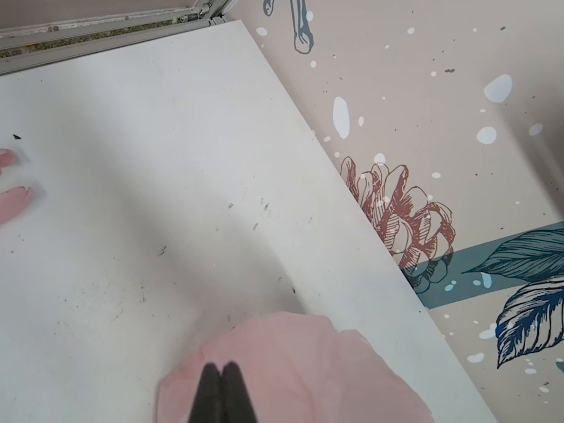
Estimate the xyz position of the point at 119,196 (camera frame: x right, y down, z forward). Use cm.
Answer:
(-14.5, -1.3, 27.9)

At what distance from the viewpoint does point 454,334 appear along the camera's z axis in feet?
2.33

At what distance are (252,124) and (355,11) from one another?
0.22 m

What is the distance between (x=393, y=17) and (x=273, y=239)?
0.34m

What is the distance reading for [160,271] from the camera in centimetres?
29.0

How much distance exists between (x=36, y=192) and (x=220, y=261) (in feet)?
0.59

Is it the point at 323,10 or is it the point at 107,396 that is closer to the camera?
the point at 107,396

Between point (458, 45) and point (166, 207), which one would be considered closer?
point (166, 207)

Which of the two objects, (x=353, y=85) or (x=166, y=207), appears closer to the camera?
(x=166, y=207)

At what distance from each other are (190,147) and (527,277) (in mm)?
559

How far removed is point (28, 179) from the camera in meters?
0.23

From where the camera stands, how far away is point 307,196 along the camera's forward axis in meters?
0.52

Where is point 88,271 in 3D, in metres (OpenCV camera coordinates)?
(-0.149, 0.043, 0.241)

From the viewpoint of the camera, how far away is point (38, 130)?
0.24m

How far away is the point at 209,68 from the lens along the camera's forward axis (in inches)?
17.25

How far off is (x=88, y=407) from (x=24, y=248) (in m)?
0.11

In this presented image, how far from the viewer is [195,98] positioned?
39.8cm

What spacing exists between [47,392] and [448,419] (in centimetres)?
59.0

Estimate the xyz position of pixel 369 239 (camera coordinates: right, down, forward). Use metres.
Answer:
(0.137, 0.041, 0.616)

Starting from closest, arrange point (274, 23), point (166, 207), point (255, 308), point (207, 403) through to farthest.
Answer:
point (207, 403), point (166, 207), point (255, 308), point (274, 23)

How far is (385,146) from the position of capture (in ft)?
1.94

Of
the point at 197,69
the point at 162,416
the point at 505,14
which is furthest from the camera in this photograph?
the point at 505,14

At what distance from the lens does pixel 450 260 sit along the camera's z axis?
64.7 centimetres
